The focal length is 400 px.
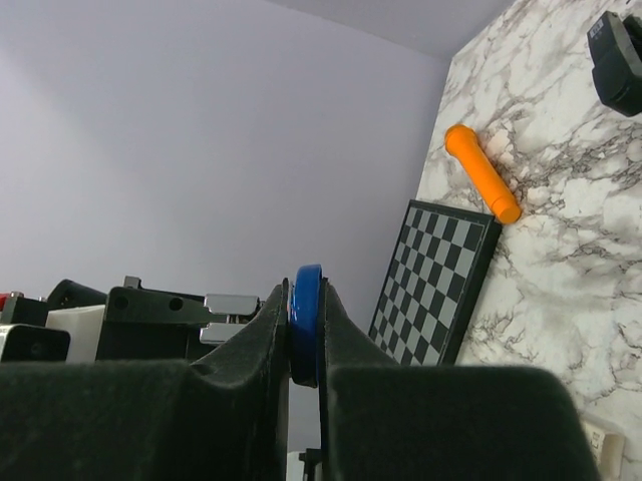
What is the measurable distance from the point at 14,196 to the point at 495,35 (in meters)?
0.92

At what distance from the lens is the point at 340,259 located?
2.733ft

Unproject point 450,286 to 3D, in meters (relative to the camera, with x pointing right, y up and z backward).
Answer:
(0.176, -0.060, -0.543)

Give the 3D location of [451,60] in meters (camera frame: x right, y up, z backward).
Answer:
(0.273, 0.388, -0.833)

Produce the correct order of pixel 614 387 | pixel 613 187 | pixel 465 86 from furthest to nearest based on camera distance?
1. pixel 465 86
2. pixel 613 187
3. pixel 614 387

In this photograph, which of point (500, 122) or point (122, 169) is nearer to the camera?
point (500, 122)

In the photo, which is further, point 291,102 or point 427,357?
point 291,102

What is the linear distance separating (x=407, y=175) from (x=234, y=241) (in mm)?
393

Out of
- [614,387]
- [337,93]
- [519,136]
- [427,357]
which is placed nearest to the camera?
[614,387]

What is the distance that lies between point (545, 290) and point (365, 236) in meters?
0.47

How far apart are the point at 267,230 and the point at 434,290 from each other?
372mm

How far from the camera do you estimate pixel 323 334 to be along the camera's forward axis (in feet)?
0.37

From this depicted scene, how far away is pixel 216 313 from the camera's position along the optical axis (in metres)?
0.26

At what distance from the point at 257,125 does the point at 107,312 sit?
0.64 metres

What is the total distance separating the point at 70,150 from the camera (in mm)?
752

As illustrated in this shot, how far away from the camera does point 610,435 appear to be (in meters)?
0.28

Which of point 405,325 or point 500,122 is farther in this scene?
point 405,325

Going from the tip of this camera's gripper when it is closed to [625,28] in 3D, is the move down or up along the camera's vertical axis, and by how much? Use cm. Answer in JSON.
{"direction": "up", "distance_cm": 20.5}

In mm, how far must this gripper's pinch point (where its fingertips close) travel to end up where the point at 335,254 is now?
683

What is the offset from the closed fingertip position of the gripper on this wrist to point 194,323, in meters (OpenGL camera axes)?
(-0.071, -0.028, -0.084)

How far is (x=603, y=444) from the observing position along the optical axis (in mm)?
30

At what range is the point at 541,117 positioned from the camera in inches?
18.72

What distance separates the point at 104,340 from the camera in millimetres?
229

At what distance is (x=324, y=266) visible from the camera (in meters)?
0.83

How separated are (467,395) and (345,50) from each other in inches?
35.48

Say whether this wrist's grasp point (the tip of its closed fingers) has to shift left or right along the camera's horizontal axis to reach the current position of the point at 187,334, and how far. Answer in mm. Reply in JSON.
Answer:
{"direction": "left", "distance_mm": 75}

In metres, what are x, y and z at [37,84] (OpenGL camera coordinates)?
(-0.544, 0.301, -0.740)
